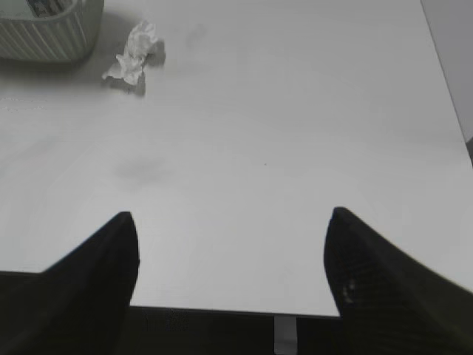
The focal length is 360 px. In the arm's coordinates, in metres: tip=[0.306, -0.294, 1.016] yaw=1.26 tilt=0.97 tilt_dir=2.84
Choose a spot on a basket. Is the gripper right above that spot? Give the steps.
Basket: at (52, 29)
Spot straight below the gripper: (236, 329)
Gap right in the picture ≈ -0.189 m
Gap up in the picture ≈ 0.286 m
Picture right, in the arm's axes = (cos(yaw), sin(yaw)) = (cos(1.26), sin(1.26)) = (0.306, 0.952)
Picture up, in the arm's axes = (-sin(yaw), cos(yaw)) = (-0.952, 0.306)
Move = gap right × picture right + gap up × picture up = -0.189 × (0.306, 0.952) + 0.286 × (-0.952, 0.306) = (-0.330, -0.092) m
Goal = tip + move = (0.306, -0.294) + (-0.330, -0.092) = (-0.024, -0.386) m
Length of the move = √((-0.330)² + (-0.092)²) = 0.343 m
Lined up (within 0.02 m)? 0.343 ≥ 0.02, so no
